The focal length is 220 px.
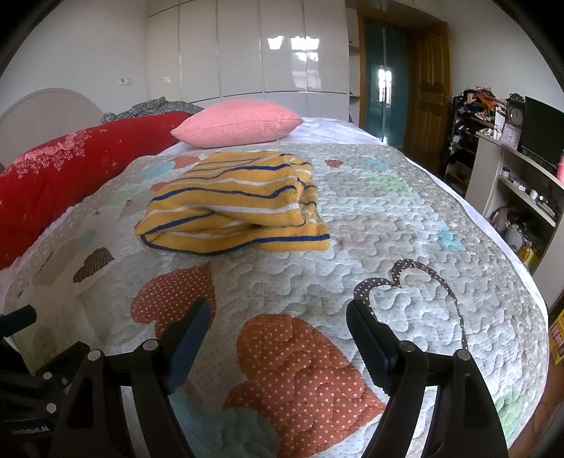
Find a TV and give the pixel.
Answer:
(539, 140)

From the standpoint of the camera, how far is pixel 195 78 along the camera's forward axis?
5.113 ft

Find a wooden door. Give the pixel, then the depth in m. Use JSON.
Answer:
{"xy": [427, 88], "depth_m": 1.641}

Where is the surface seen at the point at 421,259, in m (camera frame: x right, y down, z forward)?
(0.151, 0.018, 0.191)

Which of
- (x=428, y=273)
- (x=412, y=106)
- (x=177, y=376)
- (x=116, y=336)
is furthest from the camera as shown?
(x=412, y=106)

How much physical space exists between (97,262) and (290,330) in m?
0.256

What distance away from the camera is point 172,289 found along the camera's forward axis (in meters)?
0.176

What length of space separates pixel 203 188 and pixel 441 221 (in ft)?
1.031

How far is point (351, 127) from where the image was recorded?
917 millimetres

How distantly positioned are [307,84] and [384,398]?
2241 millimetres

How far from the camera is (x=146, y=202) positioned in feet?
1.138

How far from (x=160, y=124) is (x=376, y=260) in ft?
3.158

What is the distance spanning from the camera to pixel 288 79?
63.82 inches

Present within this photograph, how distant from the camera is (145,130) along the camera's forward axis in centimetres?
62.7

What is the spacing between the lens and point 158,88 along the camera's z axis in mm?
1569

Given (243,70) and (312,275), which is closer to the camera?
(312,275)

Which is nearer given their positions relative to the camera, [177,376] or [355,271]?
[177,376]

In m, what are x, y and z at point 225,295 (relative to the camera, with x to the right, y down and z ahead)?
(-0.044, 0.044, 0.172)

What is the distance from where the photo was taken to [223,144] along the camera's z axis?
0.618m
